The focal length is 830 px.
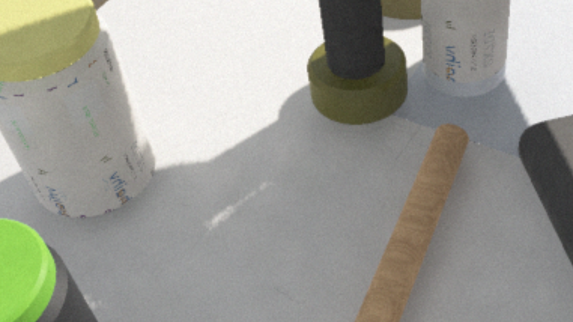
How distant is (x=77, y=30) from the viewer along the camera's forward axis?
19.82 inches

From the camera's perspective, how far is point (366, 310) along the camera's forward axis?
0.481 m

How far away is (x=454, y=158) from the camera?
553 millimetres

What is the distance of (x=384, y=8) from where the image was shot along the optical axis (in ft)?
2.273

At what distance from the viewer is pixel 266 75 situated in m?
0.668

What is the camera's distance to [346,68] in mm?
593

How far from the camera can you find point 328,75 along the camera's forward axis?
0.605 m
